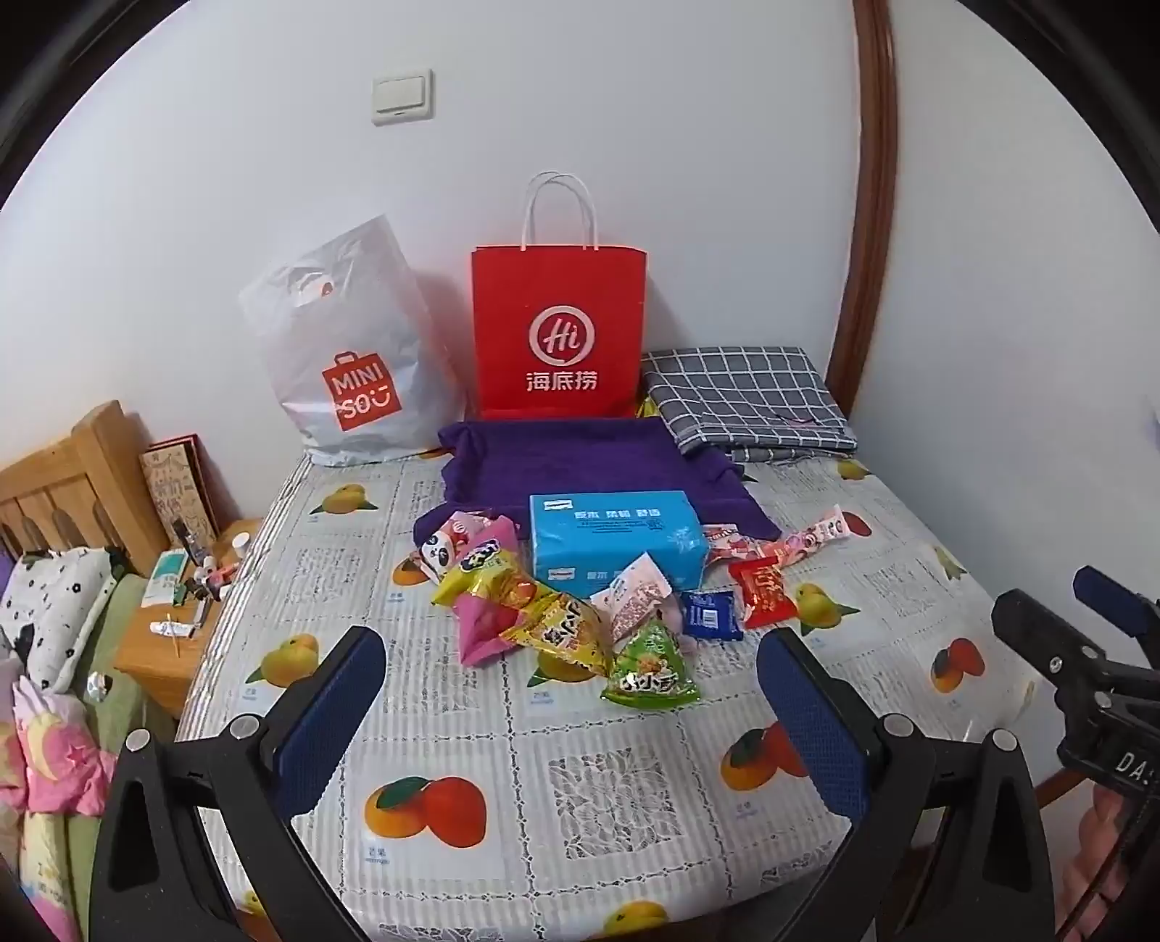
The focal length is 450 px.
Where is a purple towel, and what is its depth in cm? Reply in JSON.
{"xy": [505, 462], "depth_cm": 57.7}
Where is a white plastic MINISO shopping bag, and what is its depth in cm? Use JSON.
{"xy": [344, 332], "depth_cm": 44.9}
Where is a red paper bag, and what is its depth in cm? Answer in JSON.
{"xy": [557, 312], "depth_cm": 53.3}
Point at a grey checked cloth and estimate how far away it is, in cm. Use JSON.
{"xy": [759, 403], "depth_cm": 65.6}
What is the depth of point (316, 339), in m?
0.448
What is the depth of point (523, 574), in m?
0.351
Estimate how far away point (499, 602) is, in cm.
33.9
